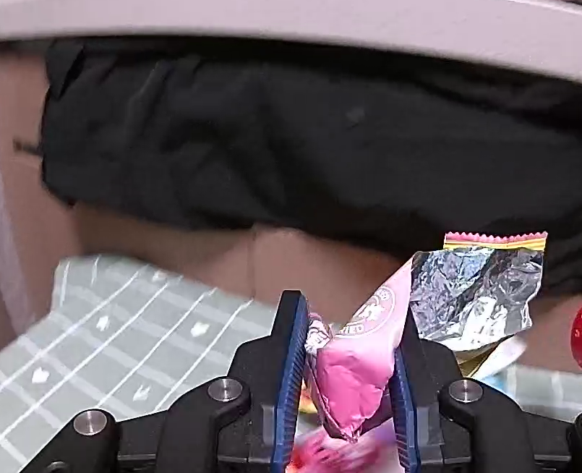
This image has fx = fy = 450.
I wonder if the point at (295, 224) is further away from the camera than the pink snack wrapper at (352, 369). yep
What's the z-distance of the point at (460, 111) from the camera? The camera is 0.309 metres from the point at (460, 111).
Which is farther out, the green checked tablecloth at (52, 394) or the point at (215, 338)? I think the point at (215, 338).
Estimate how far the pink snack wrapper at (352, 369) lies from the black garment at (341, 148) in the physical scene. Roughly 0.268 metres in a straight line.
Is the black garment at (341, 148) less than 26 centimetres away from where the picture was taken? nope
